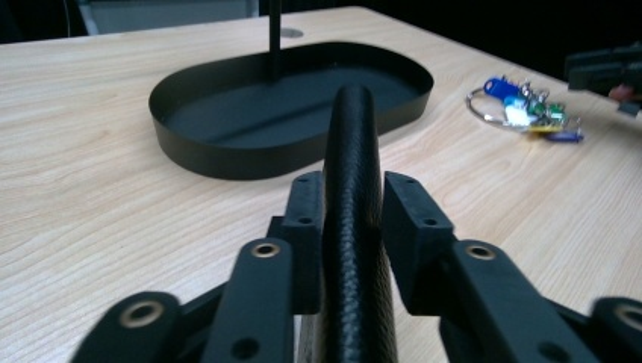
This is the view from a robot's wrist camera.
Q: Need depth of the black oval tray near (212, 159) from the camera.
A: 23.3 cm
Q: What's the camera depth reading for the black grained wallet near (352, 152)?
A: 14.4 cm
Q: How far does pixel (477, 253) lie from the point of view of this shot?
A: 7.0 cm
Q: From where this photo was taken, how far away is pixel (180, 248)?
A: 19.5 cm
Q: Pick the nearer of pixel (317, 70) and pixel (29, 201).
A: pixel (29, 201)
